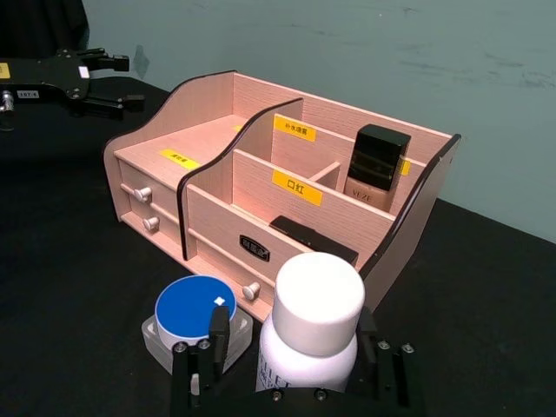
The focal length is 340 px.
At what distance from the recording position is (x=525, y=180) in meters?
0.419

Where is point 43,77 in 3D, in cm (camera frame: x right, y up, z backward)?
(-24.1, 13.6, -35.2)

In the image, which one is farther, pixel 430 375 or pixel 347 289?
pixel 430 375

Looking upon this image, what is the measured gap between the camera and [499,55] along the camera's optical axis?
15.16 inches

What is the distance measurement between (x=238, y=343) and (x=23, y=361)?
0.155 meters

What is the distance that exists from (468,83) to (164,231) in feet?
1.307

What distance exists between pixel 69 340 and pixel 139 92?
65.0 cm

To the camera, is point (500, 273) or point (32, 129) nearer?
point (500, 273)

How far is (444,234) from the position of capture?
40.5cm

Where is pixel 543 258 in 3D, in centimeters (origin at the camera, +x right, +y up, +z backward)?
(30.3, -5.6, -38.3)

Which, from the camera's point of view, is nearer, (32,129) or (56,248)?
(56,248)

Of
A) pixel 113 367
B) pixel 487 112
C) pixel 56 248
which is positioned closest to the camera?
pixel 113 367

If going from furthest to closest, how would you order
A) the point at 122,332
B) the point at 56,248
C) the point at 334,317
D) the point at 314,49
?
the point at 314,49
the point at 56,248
the point at 122,332
the point at 334,317

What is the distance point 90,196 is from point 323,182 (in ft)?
0.954

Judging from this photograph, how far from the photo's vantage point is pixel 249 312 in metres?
0.291

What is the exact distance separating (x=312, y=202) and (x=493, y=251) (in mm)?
249

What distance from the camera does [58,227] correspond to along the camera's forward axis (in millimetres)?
366

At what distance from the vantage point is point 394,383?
0.122 metres

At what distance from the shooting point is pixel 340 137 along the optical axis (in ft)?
1.016

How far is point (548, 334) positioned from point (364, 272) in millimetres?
216

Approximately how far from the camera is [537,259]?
381 millimetres

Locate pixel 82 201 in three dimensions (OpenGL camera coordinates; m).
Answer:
(-0.230, 0.008, -0.407)

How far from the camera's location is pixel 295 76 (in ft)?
1.856
